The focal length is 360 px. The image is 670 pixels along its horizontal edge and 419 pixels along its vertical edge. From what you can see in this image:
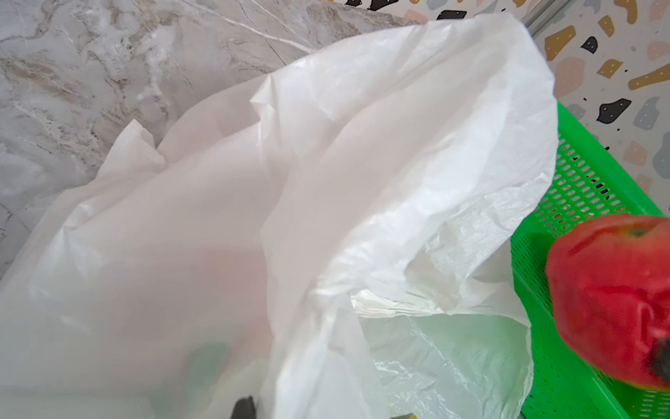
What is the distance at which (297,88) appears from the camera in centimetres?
15.9

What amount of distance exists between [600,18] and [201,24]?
65.8 cm

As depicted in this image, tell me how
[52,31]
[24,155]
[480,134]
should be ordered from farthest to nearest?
[52,31], [24,155], [480,134]

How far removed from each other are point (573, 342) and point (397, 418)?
0.128 metres

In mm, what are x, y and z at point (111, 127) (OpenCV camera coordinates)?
(-193, -67, 278)

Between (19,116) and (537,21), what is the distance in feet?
2.701

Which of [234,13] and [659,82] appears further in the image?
[659,82]

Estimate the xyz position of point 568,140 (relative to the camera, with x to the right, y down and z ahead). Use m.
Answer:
(0.253, -0.071, 0.470)

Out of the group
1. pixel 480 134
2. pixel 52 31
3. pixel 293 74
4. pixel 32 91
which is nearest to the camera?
pixel 480 134

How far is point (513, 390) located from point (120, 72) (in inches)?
16.70

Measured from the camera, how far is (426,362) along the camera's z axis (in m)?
0.310

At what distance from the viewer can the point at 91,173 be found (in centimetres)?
25.2

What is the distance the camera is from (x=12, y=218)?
8.27 inches

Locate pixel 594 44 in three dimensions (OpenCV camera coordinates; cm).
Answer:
(41.6, -25.5, 70.8)

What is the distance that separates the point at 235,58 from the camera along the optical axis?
0.391 metres

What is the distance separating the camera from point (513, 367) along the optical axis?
31.5 cm

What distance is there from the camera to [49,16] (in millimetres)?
292

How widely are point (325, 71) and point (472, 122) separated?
2.72 inches

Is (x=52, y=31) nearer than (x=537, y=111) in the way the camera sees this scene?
No

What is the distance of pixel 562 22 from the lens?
0.742 meters

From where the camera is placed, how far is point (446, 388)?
310 mm

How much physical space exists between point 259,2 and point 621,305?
0.451m

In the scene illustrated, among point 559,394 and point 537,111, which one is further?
point 559,394
